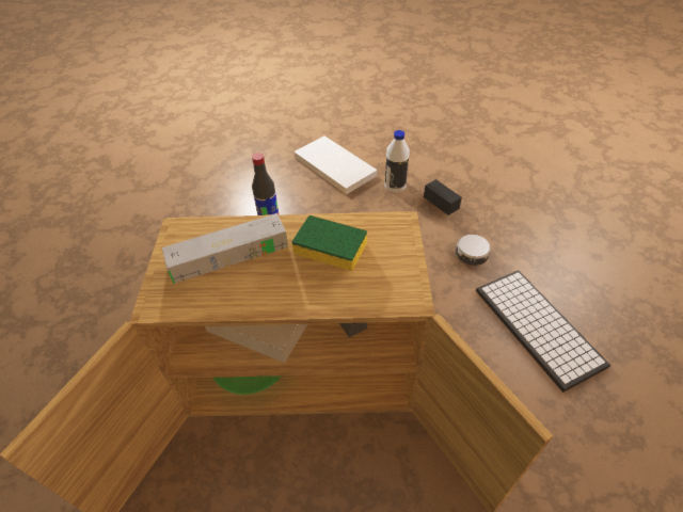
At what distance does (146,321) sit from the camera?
75.0 cm

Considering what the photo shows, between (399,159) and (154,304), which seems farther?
(399,159)

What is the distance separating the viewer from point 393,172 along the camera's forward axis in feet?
4.596

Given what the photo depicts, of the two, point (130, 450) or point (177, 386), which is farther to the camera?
point (177, 386)

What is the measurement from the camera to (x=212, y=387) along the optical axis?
1026 millimetres

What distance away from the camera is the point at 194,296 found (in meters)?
0.781

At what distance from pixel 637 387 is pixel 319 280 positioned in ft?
2.403

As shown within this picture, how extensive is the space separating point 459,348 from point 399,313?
103 millimetres

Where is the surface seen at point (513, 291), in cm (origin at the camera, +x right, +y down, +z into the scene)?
(41.6, 8.6, 117.4)

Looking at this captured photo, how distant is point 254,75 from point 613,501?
70.75 inches

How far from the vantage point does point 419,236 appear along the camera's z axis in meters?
0.859

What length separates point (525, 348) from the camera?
1.083m

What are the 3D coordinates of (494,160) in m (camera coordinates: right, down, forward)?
(0.487, -0.304, 1.547)

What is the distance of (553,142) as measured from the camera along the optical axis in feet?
5.266

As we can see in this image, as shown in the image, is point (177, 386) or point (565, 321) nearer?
point (177, 386)

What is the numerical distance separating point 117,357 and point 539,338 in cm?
85.5

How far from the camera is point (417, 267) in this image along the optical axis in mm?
812
